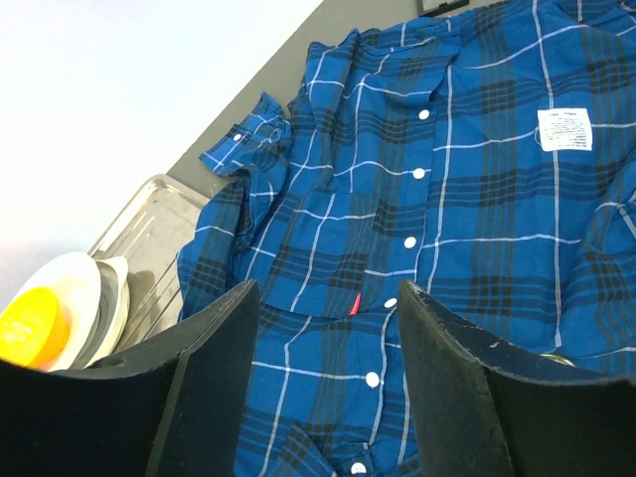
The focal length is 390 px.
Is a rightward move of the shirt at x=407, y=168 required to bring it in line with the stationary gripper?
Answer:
no
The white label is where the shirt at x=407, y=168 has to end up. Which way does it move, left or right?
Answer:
right
